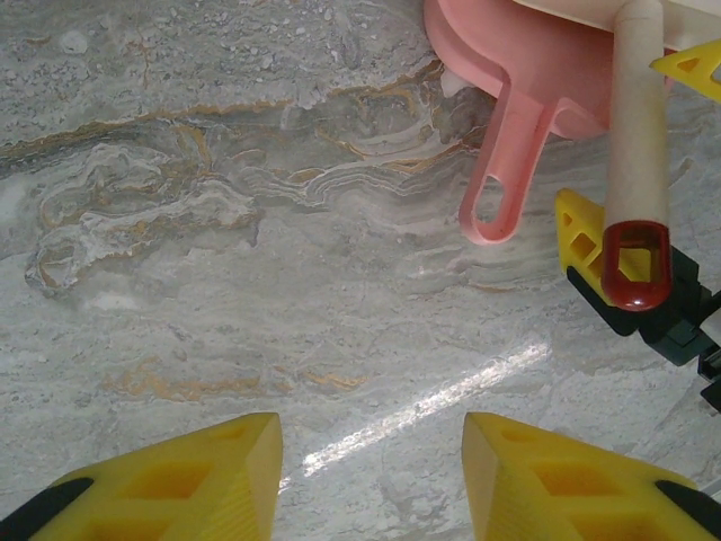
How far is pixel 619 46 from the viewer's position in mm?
191

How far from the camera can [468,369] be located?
0.795 ft

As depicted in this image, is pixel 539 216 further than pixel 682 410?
No

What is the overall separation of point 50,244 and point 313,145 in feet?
0.42

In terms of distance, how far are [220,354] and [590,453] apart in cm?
18.0

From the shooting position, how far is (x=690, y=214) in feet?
0.87

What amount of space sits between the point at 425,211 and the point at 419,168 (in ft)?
0.07

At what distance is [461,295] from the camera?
0.24m

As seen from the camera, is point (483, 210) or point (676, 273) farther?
point (483, 210)

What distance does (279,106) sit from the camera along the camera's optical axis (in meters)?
0.21

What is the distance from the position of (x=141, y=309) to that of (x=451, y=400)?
164 millimetres

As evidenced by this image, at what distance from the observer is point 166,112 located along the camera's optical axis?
20.2cm

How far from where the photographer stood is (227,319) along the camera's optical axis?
0.21 meters

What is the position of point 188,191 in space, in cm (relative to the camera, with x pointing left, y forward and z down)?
(8.3, 20.6, -3.7)

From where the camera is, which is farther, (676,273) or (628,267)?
(676,273)

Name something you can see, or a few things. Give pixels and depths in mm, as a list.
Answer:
- cream brush (637, 124): 167 mm
- pink dustpan (530, 55): 216 mm

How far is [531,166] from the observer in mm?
196

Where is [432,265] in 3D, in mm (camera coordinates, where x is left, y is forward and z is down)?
(-35, 233, -3)
